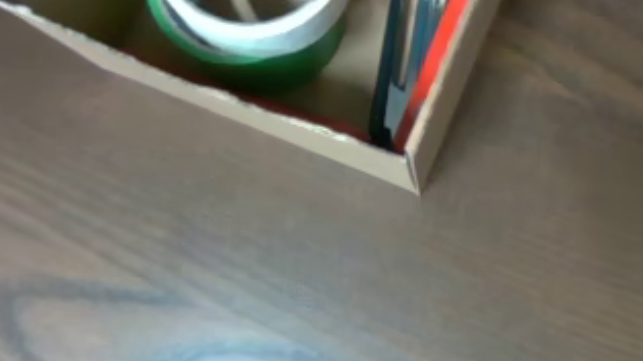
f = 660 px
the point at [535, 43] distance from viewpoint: 36 cm.
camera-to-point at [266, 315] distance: 36 cm.
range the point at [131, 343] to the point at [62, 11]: 17 cm.
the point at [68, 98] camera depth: 40 cm.
